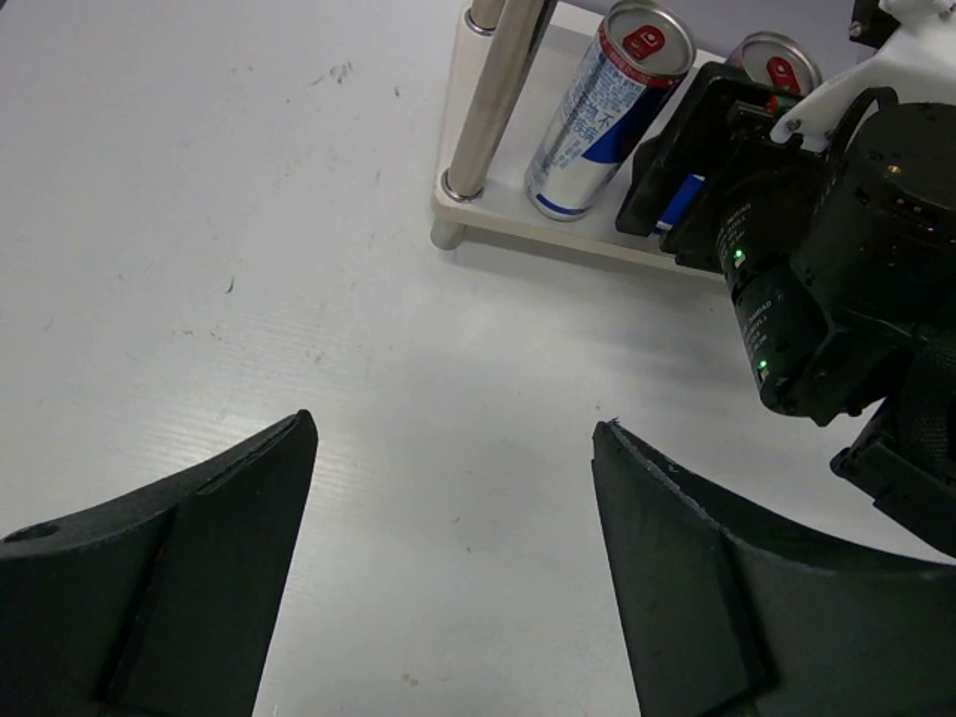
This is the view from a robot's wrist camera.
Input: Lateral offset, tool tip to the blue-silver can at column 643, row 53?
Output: Something like 3.5 inches right.
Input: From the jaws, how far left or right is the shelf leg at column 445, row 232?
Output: It comes to 0.8 inches left.
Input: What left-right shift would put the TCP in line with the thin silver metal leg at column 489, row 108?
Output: For the thin silver metal leg at column 489, row 108: 0.4 inches right.
